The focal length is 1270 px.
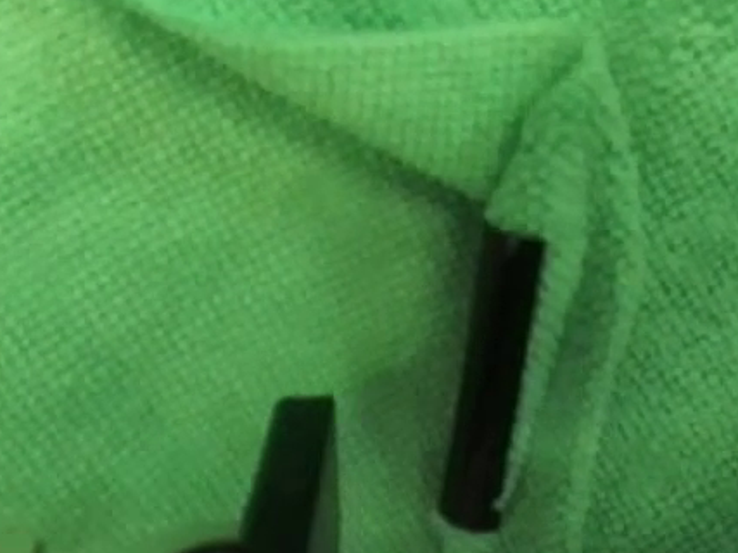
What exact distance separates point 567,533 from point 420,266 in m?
0.045

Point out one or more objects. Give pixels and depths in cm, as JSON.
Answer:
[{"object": "cloth", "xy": [111, 194], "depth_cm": 17.3}, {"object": "black strip", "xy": [493, 387], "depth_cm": 17.5}]

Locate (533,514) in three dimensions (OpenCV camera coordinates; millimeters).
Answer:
(24, 35, 184)

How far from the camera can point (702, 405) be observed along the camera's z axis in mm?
184

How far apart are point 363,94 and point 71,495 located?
0.071 m

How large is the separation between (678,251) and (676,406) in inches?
0.93

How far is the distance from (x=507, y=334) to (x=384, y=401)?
0.023m

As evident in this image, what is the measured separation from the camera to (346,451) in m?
0.185

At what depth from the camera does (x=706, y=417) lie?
7.26 inches

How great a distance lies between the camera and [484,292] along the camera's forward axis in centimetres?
17.3

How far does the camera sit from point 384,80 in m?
0.160

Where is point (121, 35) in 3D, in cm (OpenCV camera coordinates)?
(-3.1, -3.1, 16.7)

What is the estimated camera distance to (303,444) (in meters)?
0.140

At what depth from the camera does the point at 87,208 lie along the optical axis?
173mm

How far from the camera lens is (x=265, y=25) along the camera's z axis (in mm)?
163

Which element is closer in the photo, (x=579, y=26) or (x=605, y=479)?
(x=579, y=26)
